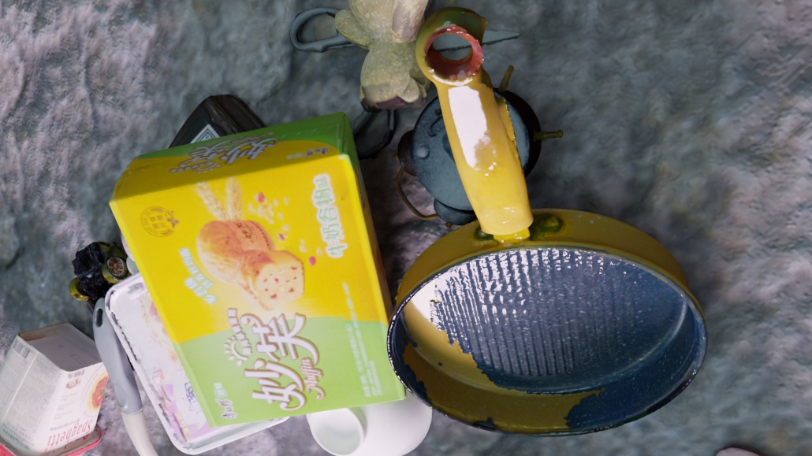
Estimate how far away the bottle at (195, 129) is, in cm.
64.1
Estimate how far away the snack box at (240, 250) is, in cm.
52.0
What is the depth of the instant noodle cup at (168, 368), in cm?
66.0
